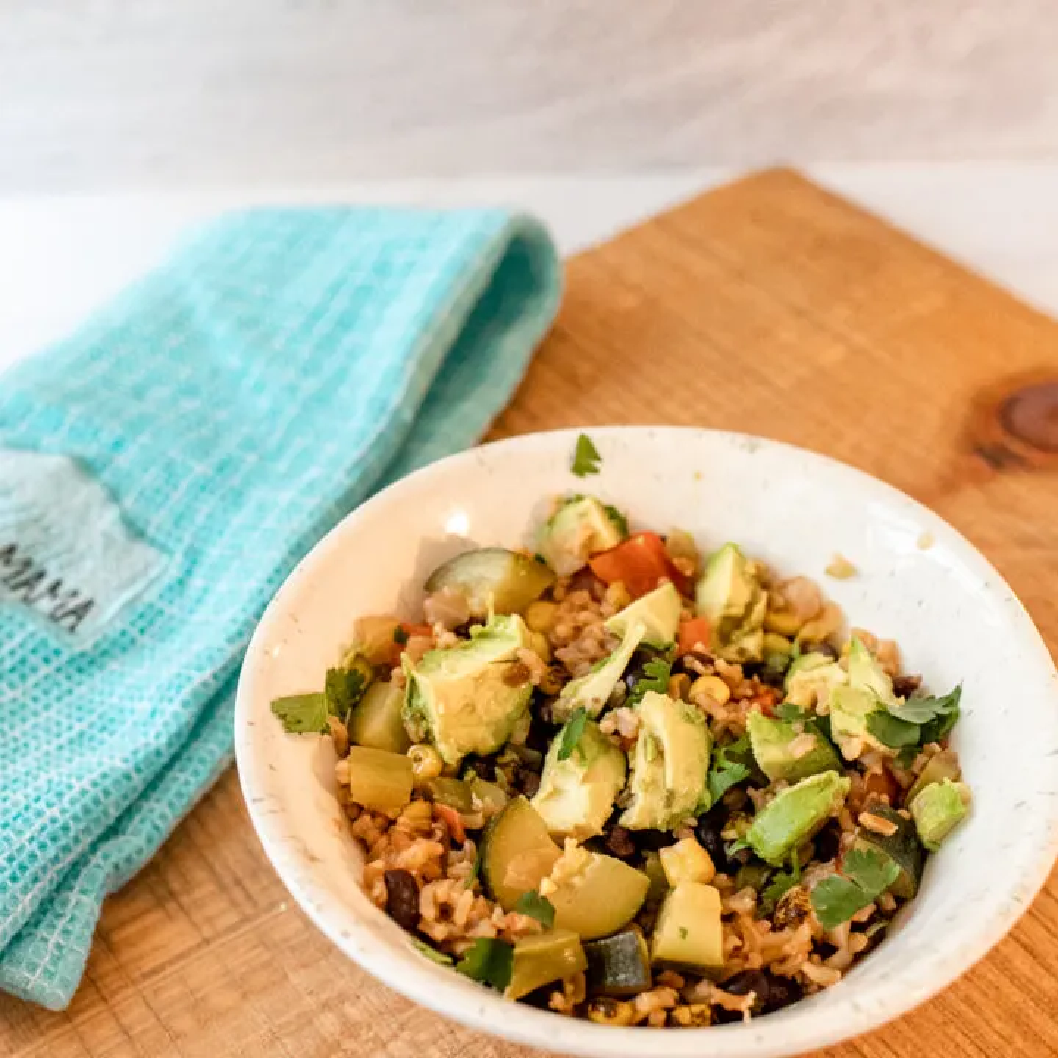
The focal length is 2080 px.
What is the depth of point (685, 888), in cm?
36.9
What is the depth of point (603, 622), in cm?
42.3
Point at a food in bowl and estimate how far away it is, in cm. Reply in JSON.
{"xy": [637, 772], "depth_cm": 38.5}
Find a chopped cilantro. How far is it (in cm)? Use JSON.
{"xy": [853, 886], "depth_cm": 37.1}
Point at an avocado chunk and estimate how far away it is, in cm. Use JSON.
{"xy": [469, 691], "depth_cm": 39.3}
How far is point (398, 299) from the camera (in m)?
0.534
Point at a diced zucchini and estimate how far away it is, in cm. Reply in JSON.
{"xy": [492, 581], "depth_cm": 42.6}
